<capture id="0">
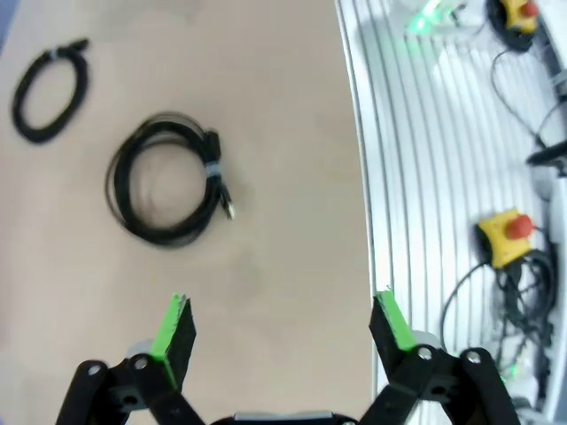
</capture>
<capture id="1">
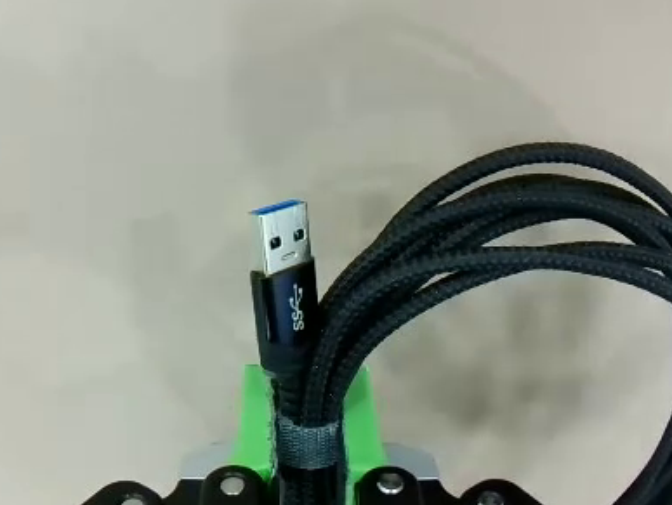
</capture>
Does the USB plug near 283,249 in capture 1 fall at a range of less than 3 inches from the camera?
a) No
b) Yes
a)

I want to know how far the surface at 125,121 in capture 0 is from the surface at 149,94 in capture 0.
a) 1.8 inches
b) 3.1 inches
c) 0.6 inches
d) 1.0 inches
a)

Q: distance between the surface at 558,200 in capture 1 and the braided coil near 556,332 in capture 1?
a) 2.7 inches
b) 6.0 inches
a)

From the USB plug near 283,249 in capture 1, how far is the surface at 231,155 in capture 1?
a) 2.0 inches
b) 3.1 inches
a)

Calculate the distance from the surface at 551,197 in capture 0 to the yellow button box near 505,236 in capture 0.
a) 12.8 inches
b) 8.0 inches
b)

